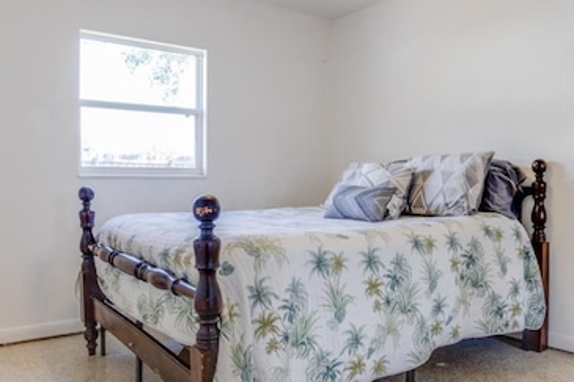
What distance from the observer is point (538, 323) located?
2700 mm

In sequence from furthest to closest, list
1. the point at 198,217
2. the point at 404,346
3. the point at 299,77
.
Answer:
the point at 299,77 > the point at 404,346 > the point at 198,217

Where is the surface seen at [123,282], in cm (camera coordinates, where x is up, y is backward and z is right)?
(-43, -241, -76)

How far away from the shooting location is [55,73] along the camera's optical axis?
3.35 metres

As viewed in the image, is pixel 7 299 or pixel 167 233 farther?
pixel 7 299

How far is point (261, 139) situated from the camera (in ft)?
13.8

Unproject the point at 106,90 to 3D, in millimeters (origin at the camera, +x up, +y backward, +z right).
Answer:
(700, -3602, -1246)

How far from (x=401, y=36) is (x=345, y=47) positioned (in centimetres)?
69

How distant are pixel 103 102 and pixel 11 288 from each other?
1325 millimetres

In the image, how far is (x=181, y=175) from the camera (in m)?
3.84

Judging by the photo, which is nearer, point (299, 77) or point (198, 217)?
point (198, 217)

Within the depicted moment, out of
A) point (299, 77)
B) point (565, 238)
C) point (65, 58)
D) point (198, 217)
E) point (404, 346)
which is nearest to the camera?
point (198, 217)

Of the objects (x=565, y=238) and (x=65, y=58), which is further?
(x=65, y=58)

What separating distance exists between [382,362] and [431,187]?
1.30 metres

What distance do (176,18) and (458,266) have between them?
2.72m

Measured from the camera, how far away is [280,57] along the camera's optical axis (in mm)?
4301

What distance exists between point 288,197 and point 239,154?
59 cm

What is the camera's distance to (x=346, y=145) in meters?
4.40

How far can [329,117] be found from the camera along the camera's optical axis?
458 centimetres

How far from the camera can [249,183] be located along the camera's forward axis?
4133mm

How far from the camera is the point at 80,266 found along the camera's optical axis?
10.8 ft

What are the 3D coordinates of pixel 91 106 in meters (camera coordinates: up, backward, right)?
(0.58, -3.54, -1.32)

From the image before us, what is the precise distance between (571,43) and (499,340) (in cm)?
184
